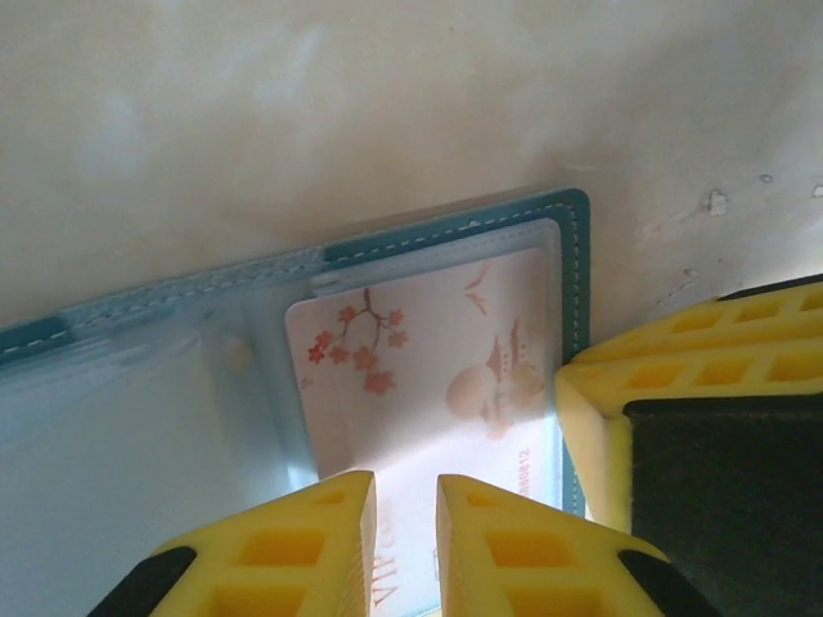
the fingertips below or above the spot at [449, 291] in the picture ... below
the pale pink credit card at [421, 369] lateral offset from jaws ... right 3 millimetres
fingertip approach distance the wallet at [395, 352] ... 17 millimetres
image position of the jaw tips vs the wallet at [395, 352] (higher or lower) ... lower
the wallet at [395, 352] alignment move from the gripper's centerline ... left 2 millimetres, up 21 millimetres
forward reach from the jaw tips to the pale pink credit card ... 18 millimetres
